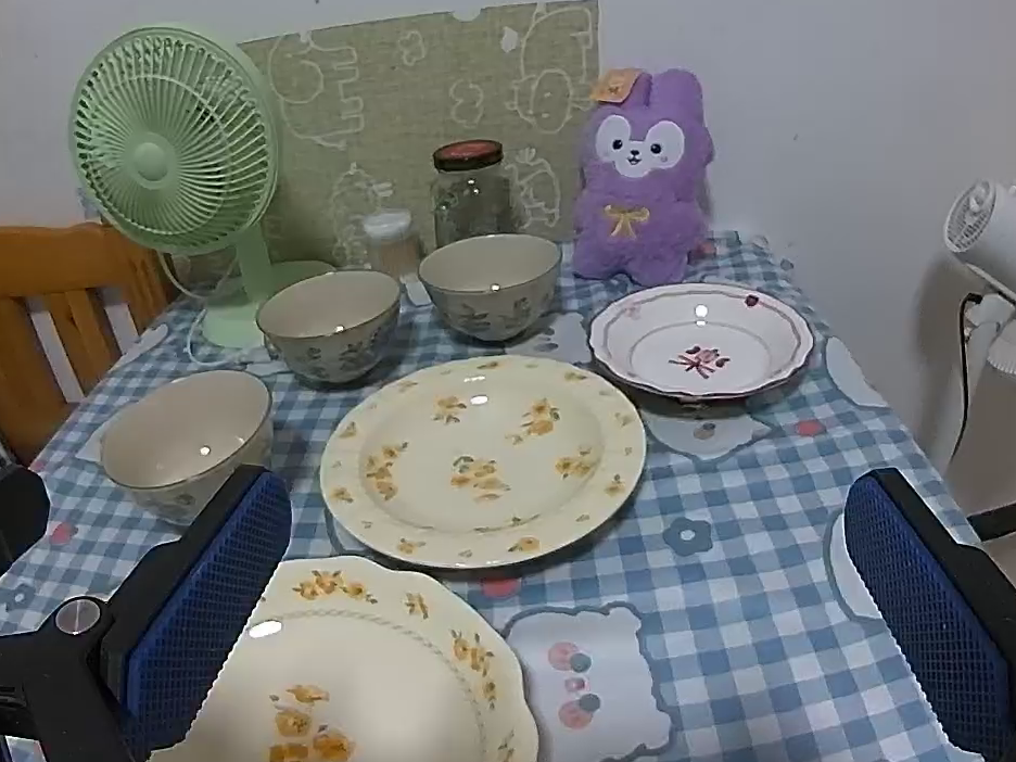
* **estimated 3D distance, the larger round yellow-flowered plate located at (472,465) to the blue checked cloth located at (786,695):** 25.3 cm
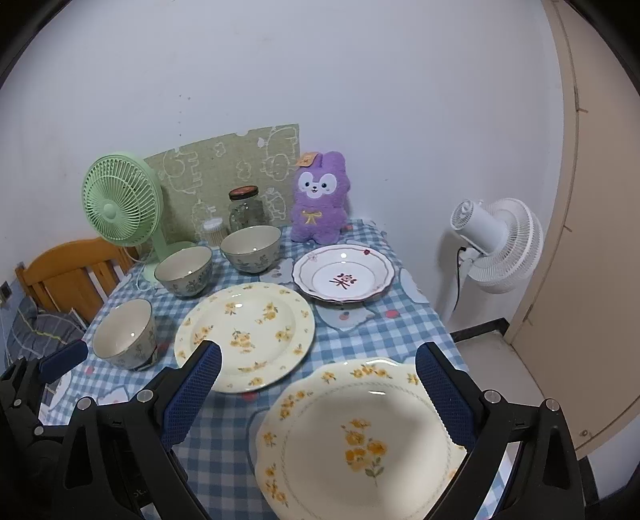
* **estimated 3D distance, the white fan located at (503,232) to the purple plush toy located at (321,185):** 50.0 cm
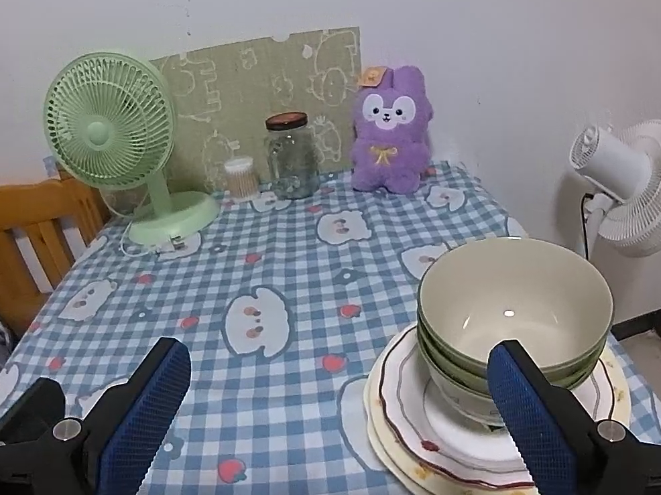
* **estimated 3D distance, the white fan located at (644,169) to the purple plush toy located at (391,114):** 50.6 cm
